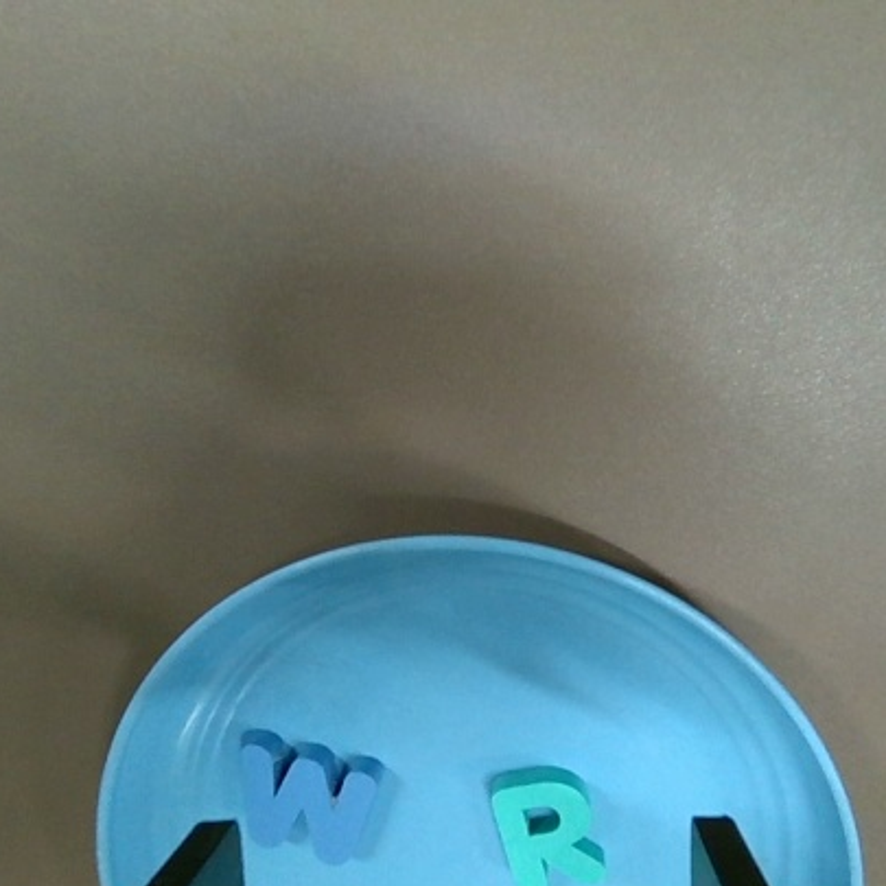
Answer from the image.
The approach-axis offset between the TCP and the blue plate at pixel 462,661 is 61 millimetres.
